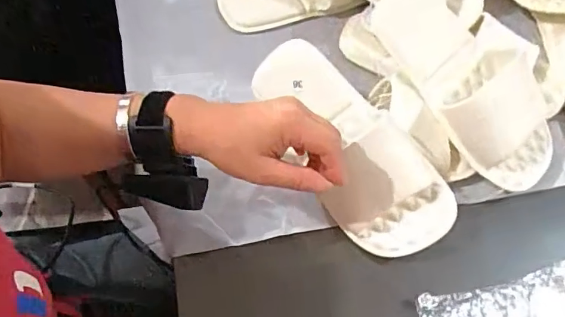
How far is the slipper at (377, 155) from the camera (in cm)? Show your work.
Edge pixels: (273, 49), (426, 248)
True span across the view ≈ 23.5 cm
Apparent span = √((426 - 273)² + (248 - 49)²) = 251 px
Focal length ≈ 460 px
Distance = focal length × true span / apparent span = 460 × 23.5 / 251 = 43.1 cm
